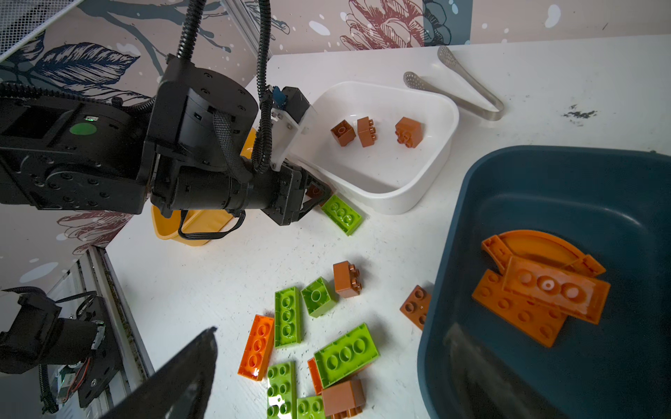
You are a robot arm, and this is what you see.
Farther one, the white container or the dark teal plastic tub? The white container
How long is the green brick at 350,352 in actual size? 6.3 cm
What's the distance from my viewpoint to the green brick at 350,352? 23.7 cm
